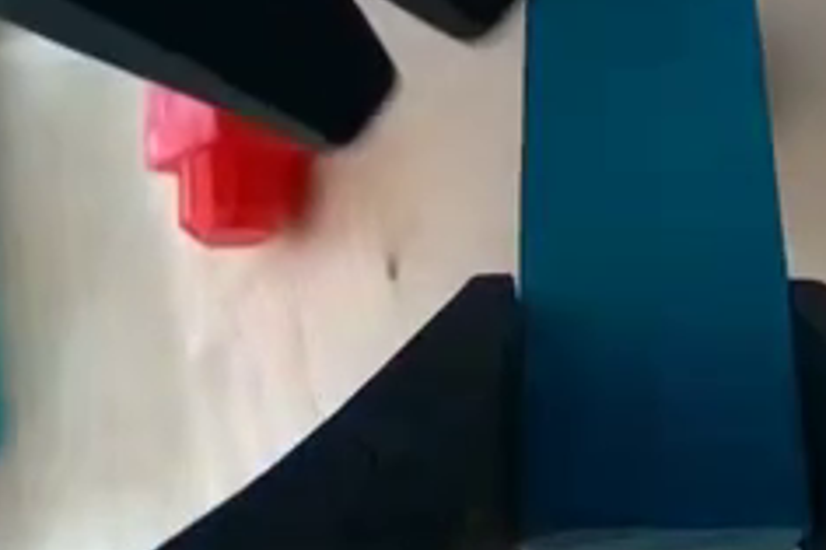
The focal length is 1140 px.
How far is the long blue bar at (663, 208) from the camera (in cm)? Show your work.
True size ≈ 2.3 cm
Endpoints: (523, 208), (778, 208)
Size in pixels = 778 − 523 = 255 px
Depth = focal length × true size / size in pixels = 1140 × 2.3 / 255 = 10.3 cm
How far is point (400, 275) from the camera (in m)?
0.269
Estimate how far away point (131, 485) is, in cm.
32.6
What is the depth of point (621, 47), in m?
0.110
